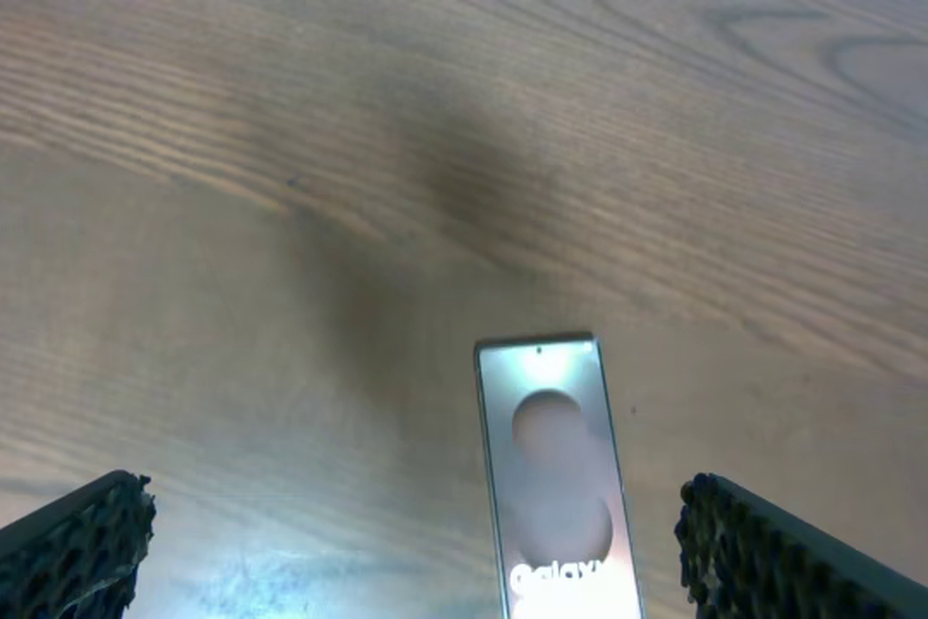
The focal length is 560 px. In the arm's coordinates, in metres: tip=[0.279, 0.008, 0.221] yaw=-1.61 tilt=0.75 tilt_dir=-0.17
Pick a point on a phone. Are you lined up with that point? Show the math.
Phone: at (550, 454)
Going straight down, the gripper lands at: (365, 485)
Offset right in the picture: about 0.105 m
Offset up in the picture: about 0.018 m
Picture right, in the arm's axes = (cos(yaw), sin(yaw)) = (cos(-1.61), sin(-1.61)) = (-0.039, -0.999)
Picture up, in the arm's axes = (-sin(yaw), cos(yaw)) = (0.999, -0.039)
Move = offset right * picture right + offset up * picture up = 0.105 * (-0.039, -0.999) + 0.018 * (0.999, -0.039) = (0.014, -0.106) m
Target = tip + move = (0.279, 0.008) + (0.014, -0.106) = (0.293, -0.098) m
Length of the move = sqrt(0.014^2 + (-0.106)^2) = 0.107 m
Lined up (within 0.02 m)? 0.107 >= 0.02, so no
